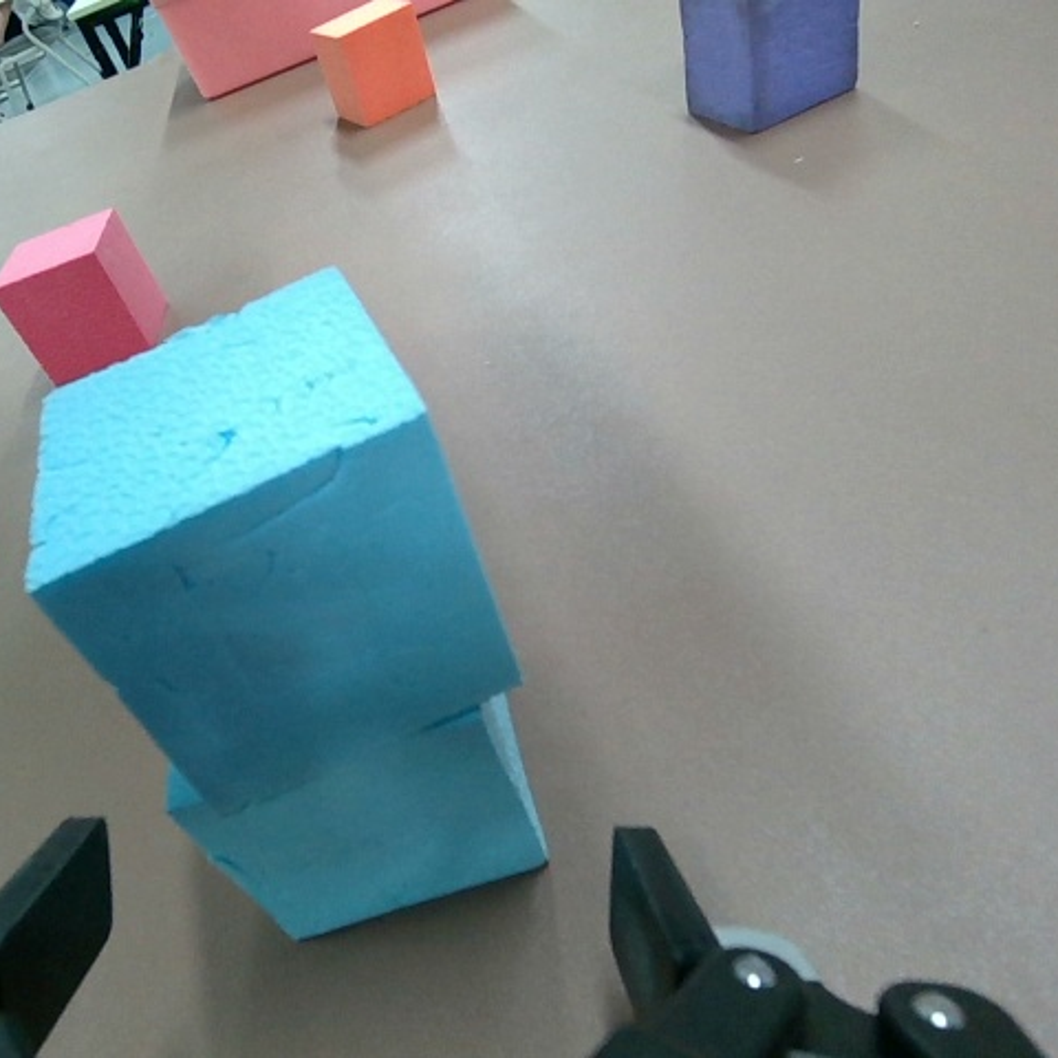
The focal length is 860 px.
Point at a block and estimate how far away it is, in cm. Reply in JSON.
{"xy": [78, 292], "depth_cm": 42.2}
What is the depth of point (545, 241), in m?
0.403
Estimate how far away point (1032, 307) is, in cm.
26.9
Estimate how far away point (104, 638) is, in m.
0.123
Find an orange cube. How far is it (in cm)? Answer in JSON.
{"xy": [371, 54], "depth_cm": 57.9}
